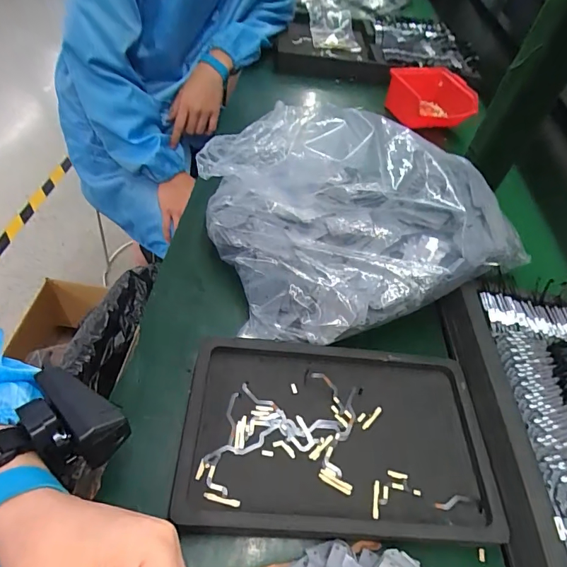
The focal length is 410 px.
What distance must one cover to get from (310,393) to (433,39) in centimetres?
121.3

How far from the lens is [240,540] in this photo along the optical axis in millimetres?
303

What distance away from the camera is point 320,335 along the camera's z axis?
1.299ft

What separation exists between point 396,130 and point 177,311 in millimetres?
320

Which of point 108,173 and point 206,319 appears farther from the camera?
point 108,173

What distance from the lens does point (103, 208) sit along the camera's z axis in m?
1.003

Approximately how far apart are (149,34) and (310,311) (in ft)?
2.445

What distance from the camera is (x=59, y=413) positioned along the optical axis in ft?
0.821

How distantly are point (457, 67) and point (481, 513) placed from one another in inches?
41.20

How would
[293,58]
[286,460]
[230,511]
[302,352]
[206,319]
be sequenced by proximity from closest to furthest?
[230,511] → [286,460] → [302,352] → [206,319] → [293,58]

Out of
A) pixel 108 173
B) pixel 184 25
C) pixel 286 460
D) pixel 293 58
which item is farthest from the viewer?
pixel 293 58

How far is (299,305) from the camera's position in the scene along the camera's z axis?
0.398 m

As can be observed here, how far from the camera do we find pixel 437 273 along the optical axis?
39.2 cm

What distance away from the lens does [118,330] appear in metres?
0.597

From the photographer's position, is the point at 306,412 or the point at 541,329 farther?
the point at 541,329

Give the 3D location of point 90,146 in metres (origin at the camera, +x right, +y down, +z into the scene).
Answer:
(-0.427, -0.302, 0.916)

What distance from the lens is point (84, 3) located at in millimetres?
708

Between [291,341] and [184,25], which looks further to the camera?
[184,25]

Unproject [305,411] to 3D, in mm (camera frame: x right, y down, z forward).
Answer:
(19, 111, 359)

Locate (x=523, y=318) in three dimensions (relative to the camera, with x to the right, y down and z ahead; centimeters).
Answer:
(23.7, 3.4, 40.9)

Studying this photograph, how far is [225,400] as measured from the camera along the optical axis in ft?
1.175

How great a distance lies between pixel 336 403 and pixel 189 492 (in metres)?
0.138

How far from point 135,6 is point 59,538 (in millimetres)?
875
